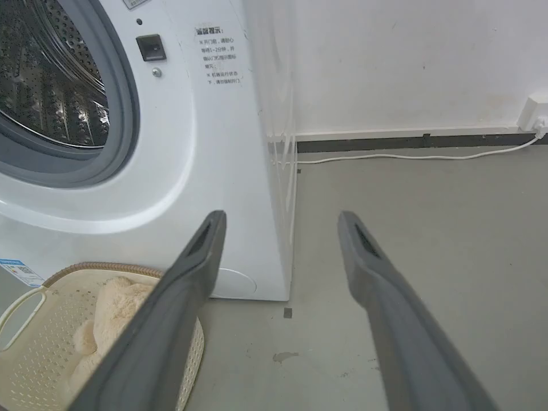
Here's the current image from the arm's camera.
Q1. Does the surface at x=316, y=120 or the perforated steel drum at x=24, y=75 sit farther from the camera?
A1. the surface at x=316, y=120

Q2. the depth at the surface at x=217, y=16?
A2. 216 millimeters

Q3. Less than 470 millimeters from the camera: is that where the white wall socket at x=544, y=108 is? True or false?
A3. false

Q4. Tell me the distance from the viewpoint to the surface at x=322, y=35.
A4. 679 millimeters

Q5. Looking at this photo, is the surface at x=376, y=32 or the surface at x=363, y=378 farther from where the picture was taken?
A5. the surface at x=376, y=32

Q6. What is the direct line distance between the white wall socket at x=544, y=108 and the perforated steel drum at x=24, y=75?
A6. 1172 millimeters

Q7. Which one is closer to the lens, the surface at x=159, y=181 or the surface at x=385, y=341, in this image?
A7. the surface at x=385, y=341

